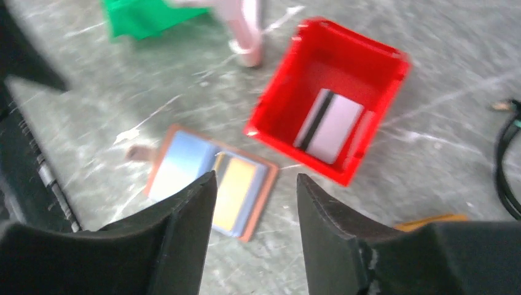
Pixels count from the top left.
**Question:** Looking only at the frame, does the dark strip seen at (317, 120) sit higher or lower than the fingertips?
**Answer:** higher

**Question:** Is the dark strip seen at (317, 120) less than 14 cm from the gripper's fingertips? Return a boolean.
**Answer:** false

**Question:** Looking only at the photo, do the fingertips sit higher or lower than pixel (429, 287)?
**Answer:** higher

